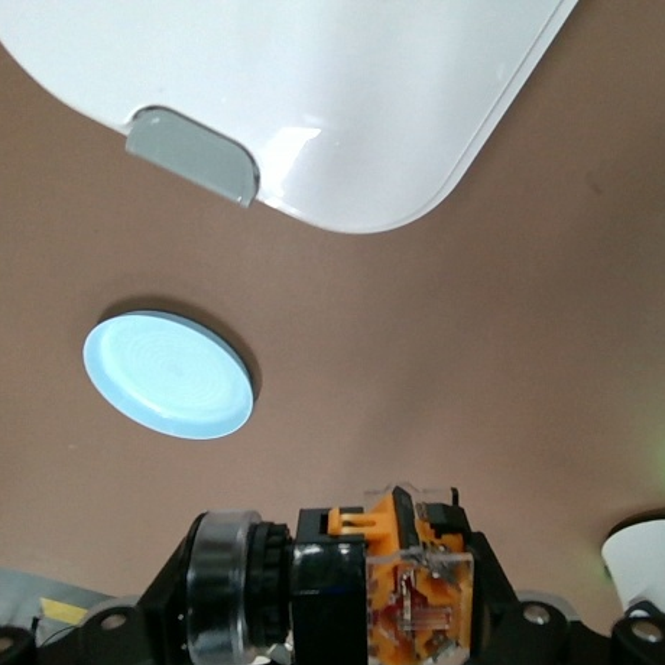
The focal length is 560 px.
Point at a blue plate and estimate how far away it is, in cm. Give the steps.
Pixel: (161, 367)
Endpoints: (90, 334), (250, 414)
Size in pixels = √((250 − 90)² + (414 − 334)²) = 179 px
Physical size ≈ 18.4 cm
Distance from the camera = focal length × physical size / size in pixels = 560 × 18.4 / 179 = 57.6 cm
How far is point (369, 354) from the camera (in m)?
0.553
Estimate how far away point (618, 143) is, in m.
0.389
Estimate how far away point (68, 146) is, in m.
0.448
